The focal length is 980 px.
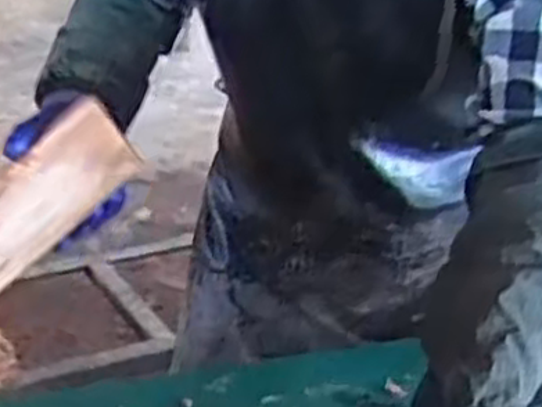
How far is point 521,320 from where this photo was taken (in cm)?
71.6

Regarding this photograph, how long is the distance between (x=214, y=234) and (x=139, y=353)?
0.911m

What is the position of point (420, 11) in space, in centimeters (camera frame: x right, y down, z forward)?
(12.7, -16.4, 89.1)

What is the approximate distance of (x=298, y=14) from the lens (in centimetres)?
88.1

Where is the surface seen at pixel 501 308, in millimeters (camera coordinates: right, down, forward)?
(165, 76, 723)

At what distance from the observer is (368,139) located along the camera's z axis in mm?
954

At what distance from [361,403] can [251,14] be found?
37.3 centimetres

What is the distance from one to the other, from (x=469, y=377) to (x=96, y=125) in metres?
0.376

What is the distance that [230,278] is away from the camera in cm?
116.6

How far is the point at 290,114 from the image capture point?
102.0cm

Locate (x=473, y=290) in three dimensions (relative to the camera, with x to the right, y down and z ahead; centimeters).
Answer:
(14.7, 6.5, 73.6)

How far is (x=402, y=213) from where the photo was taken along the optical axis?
1019mm

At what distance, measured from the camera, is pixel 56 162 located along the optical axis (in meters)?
0.829

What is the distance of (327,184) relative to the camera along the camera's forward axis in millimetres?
998

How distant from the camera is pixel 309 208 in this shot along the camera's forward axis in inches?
40.88

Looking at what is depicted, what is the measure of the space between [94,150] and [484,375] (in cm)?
38.0
